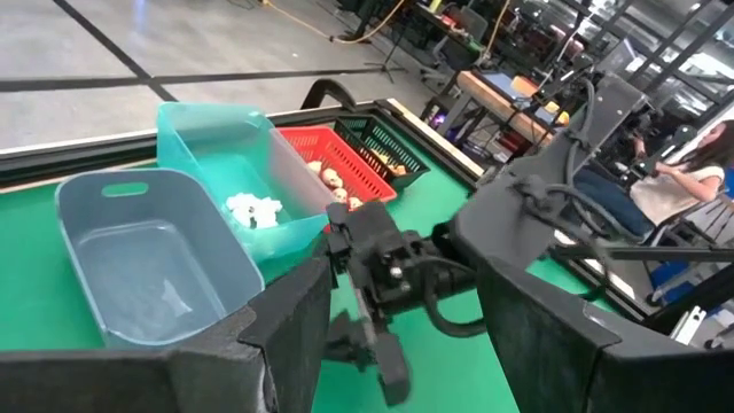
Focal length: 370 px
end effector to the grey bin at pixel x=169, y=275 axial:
7.0 in
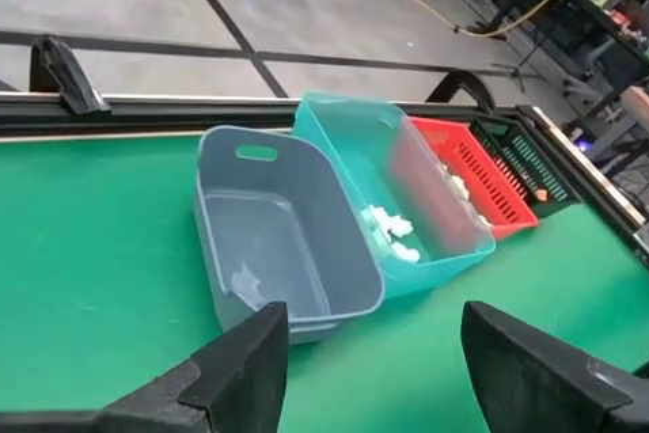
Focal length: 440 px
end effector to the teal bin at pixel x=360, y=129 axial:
14.6 in
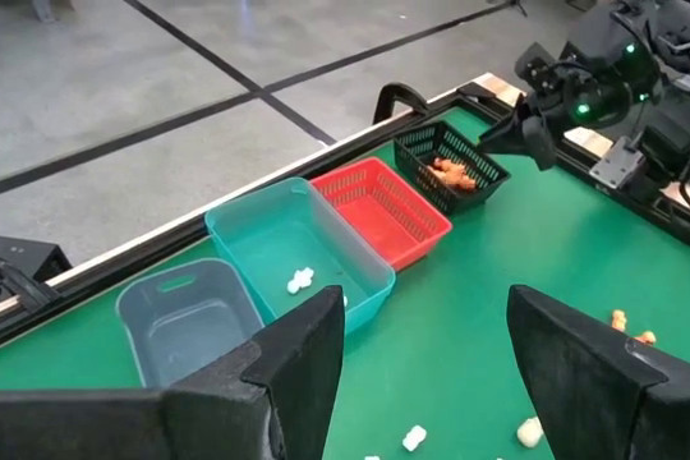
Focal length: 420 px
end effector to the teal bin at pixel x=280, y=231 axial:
15.2 in
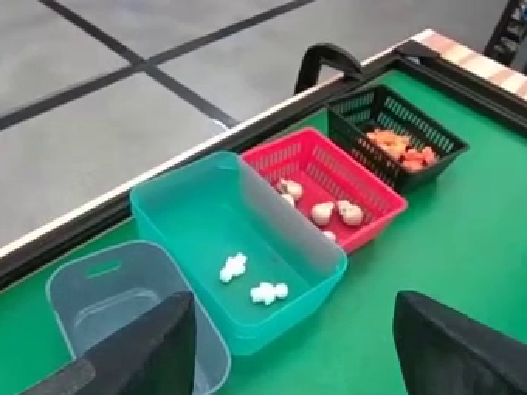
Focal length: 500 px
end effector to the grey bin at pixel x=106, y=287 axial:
12.0 in
